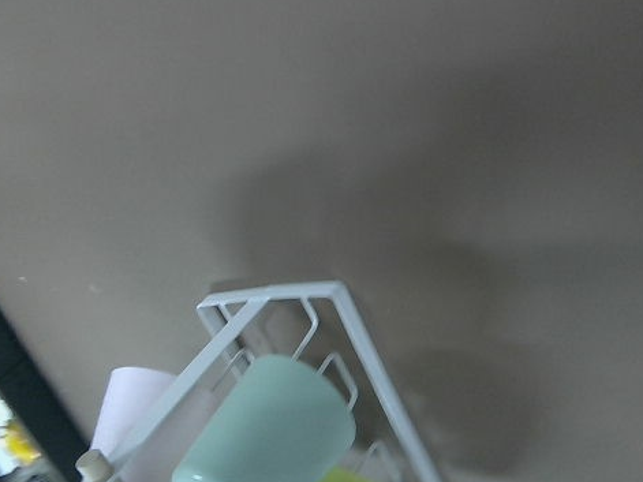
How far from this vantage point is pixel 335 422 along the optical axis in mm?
319

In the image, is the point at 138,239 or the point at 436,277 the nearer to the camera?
the point at 436,277

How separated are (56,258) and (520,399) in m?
0.424

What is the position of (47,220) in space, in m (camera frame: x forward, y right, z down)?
(0.557, -0.238, -0.018)

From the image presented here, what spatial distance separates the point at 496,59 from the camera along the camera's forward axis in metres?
0.279

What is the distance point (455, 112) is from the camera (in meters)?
0.304

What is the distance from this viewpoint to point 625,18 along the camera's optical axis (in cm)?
24.5

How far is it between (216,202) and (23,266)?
302 mm

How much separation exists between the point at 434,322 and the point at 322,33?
0.188 m

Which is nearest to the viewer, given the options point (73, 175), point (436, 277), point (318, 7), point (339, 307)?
point (318, 7)

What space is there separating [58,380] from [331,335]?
47.0cm

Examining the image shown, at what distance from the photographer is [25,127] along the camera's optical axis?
488mm

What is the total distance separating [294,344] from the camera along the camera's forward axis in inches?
19.10

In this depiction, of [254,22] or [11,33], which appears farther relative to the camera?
[11,33]

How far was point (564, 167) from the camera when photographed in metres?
0.293

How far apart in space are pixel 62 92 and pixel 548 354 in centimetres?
36.0

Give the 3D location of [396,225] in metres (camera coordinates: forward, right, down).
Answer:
(0.365, 0.043, -0.009)

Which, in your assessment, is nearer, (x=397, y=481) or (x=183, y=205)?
(x=183, y=205)

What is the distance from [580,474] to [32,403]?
0.630 m

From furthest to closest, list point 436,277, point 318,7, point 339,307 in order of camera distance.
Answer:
point 339,307, point 436,277, point 318,7

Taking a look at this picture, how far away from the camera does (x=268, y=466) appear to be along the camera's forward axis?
0.293 metres

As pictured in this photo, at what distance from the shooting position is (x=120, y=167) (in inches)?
18.10

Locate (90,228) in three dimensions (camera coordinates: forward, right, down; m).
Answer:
(0.530, -0.191, -0.010)
